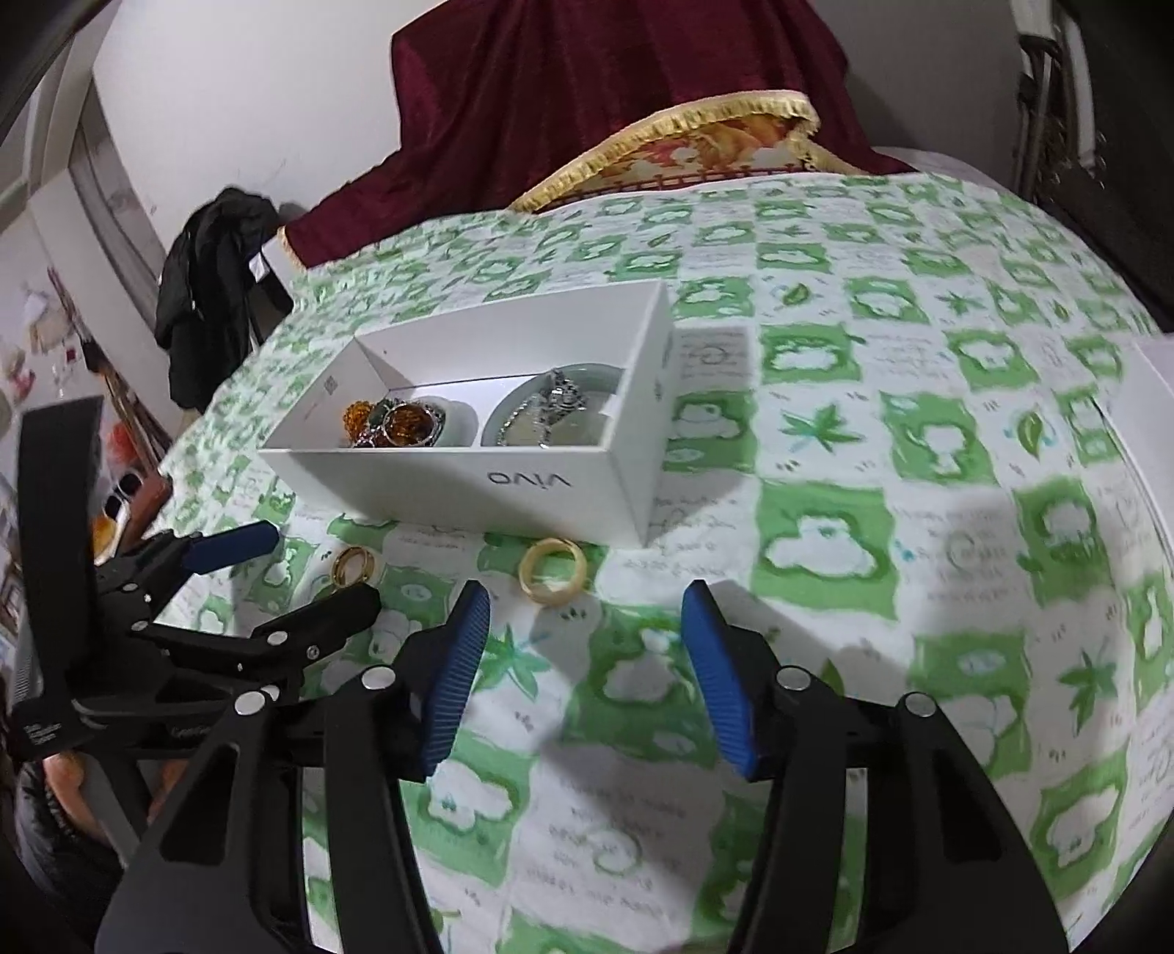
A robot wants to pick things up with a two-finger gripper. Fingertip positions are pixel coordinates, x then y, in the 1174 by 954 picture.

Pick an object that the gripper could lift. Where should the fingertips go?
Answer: [[598, 421], [711, 458]]

